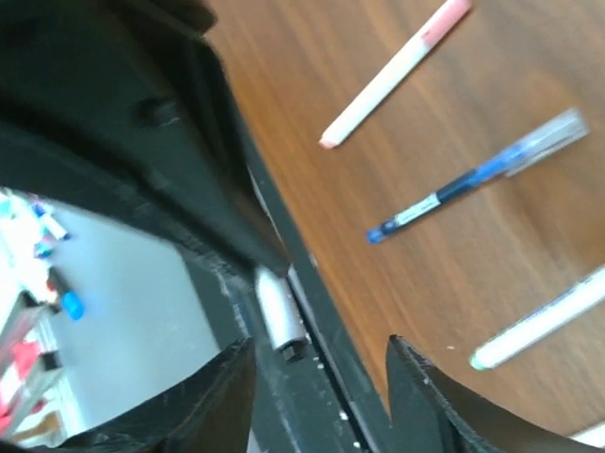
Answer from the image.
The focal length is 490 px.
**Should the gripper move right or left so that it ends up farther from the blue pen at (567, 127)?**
left

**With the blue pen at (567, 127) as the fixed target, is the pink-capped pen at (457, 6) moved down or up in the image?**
down

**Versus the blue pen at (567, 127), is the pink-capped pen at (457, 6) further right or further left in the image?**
left

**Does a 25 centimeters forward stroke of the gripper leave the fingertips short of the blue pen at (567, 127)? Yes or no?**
no

